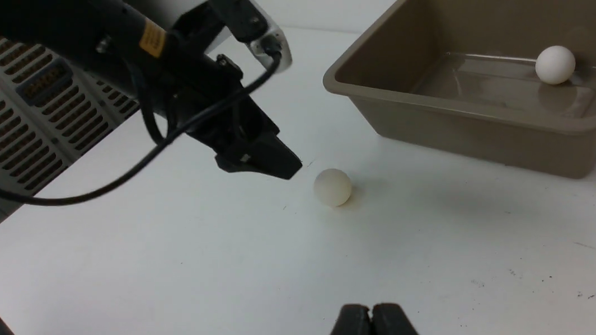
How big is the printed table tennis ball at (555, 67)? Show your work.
Physical size ≈ 3.9 cm
Edges: (555, 46), (555, 84)
Apparent size = 84 - 46 = 38 px
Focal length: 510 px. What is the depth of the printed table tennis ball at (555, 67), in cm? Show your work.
Depth = focal length × physical size / apparent size = 510 × 3.9 / 38 = 52.3 cm
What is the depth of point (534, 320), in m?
0.387
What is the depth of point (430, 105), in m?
0.459
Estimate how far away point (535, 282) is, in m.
0.408
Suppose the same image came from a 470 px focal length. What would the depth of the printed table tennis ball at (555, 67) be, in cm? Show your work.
Depth = focal length × physical size / apparent size = 470 × 3.9 / 38 = 48.2 cm
